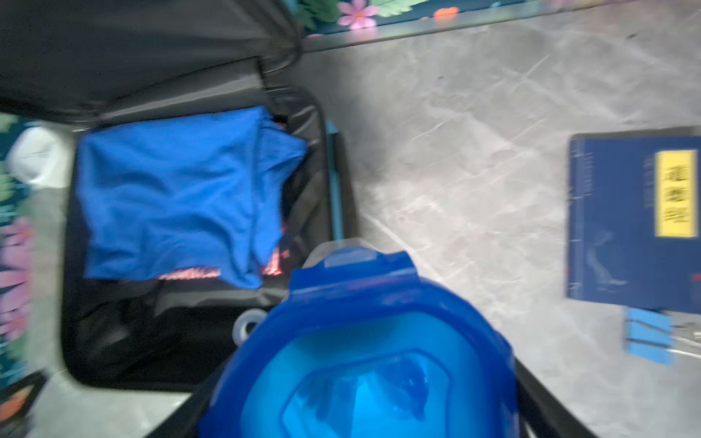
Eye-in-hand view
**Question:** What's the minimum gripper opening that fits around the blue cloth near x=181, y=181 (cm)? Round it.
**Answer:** I'd say 26 centimetres.

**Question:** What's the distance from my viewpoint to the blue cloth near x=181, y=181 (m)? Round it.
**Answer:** It's about 0.32 metres away.

